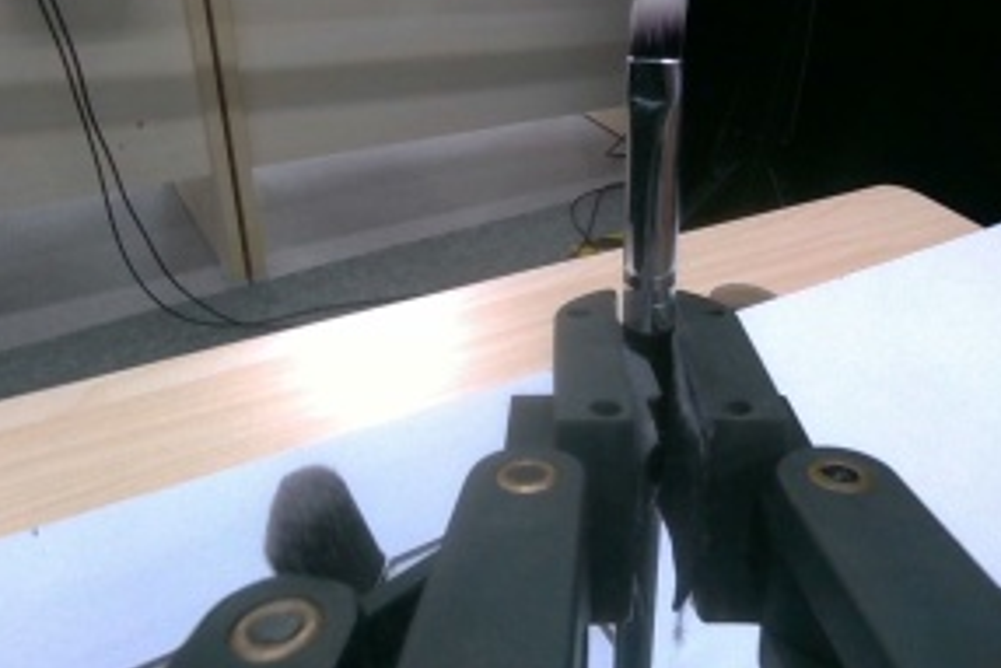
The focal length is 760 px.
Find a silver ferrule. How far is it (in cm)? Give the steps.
Position in the image: (652, 197)
Opposite edges: (649, 334), (655, 61)
Apparent size = sqrt((655 - 649)^2 + (334 - 61)^2) = 273 px
Actual size ≈ 3.3 cm
Depth = focal length * actual size / apparent size = 760 * 3.3 / 273 = 9.2 cm
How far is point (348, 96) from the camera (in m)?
1.382
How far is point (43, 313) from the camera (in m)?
1.360
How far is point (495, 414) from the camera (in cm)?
32.0
